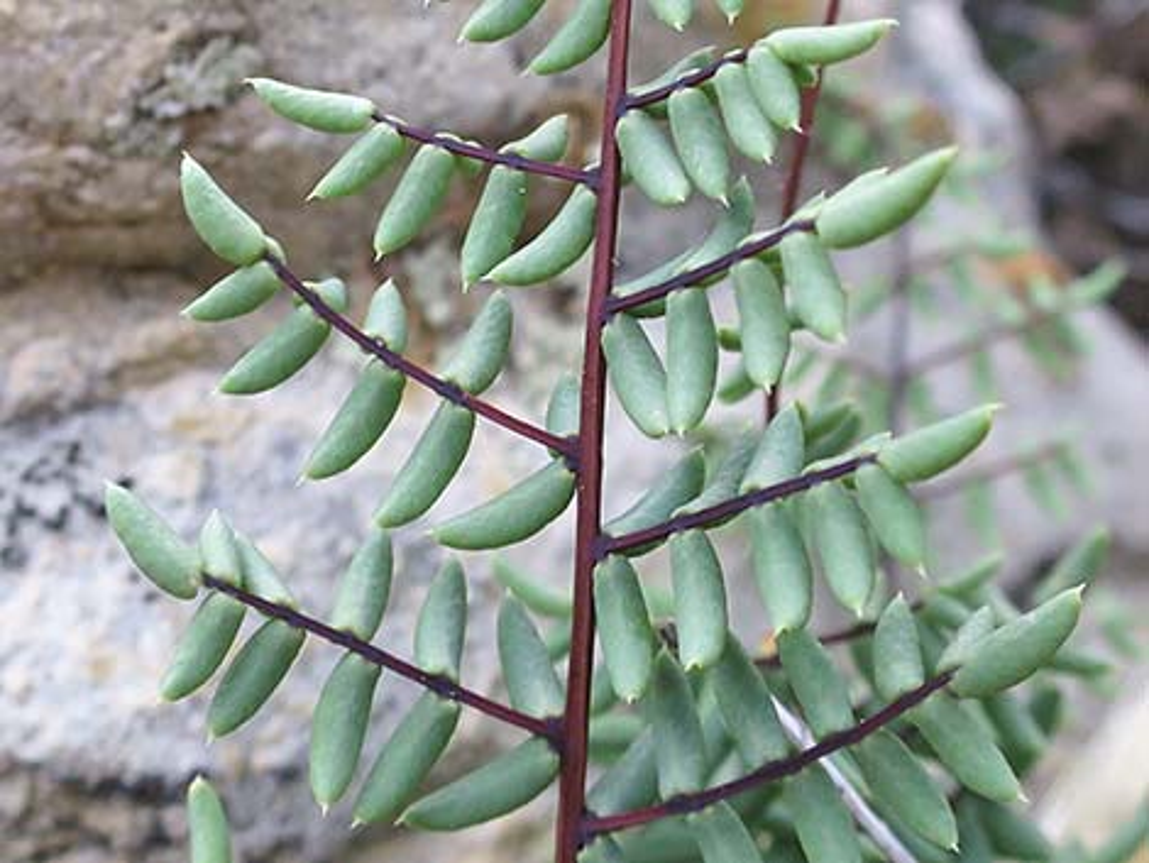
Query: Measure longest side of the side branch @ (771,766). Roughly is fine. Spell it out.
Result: twenty-two millimetres
